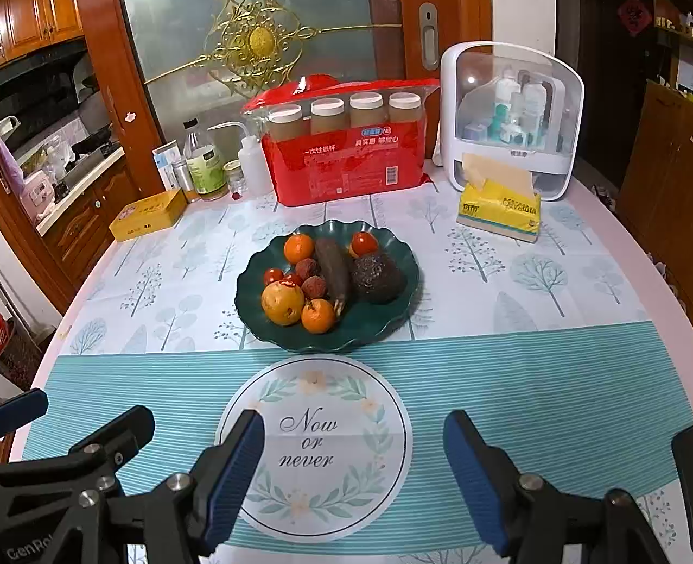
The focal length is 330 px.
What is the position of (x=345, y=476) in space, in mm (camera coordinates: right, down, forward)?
(-1, 177, 267)

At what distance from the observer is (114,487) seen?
0.224 feet

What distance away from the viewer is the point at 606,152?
217.5 centimetres

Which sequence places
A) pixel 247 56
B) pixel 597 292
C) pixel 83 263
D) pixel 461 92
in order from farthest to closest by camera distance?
pixel 83 263, pixel 247 56, pixel 461 92, pixel 597 292

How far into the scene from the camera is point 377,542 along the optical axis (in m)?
0.218

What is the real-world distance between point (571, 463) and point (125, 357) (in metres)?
0.583

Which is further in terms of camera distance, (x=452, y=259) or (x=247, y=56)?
(x=247, y=56)

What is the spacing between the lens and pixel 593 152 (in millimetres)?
2368

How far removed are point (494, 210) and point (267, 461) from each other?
0.465m

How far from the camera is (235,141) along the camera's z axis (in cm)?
66.3

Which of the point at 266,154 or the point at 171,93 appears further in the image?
the point at 171,93

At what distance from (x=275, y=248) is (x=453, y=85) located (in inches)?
15.64

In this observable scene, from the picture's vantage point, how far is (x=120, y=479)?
0.885 ft

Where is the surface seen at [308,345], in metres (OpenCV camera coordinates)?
(-0.042, 0.070, 0.360)

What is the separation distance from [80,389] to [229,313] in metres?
0.281

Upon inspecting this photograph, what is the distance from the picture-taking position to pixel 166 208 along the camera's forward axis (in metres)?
0.635

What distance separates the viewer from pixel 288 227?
1.877ft
